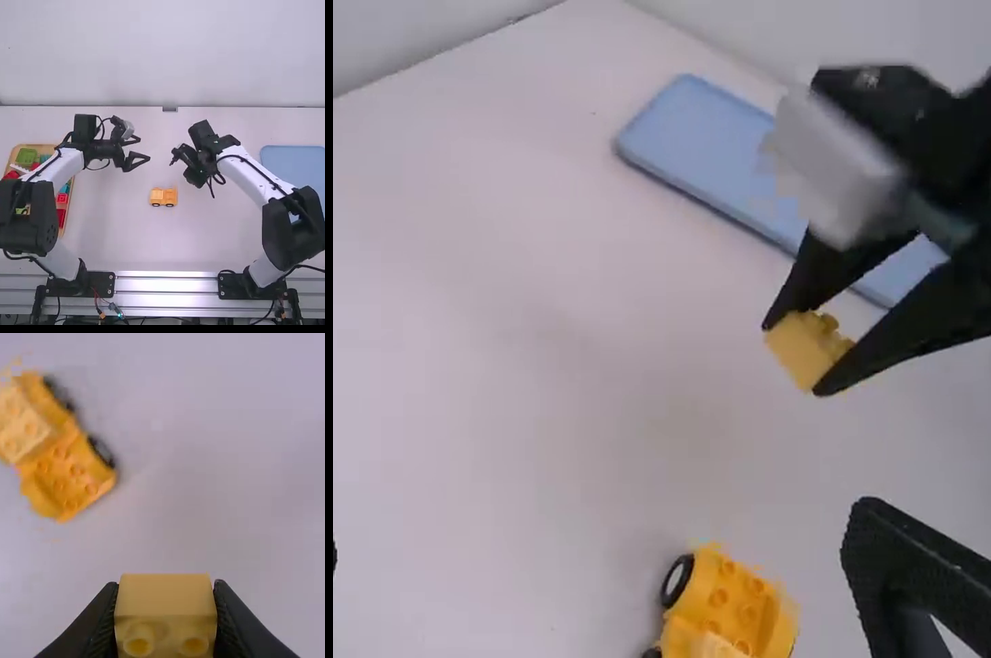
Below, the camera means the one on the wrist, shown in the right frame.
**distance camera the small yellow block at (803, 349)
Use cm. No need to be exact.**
23 cm

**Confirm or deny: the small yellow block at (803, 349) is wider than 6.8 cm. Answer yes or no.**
No

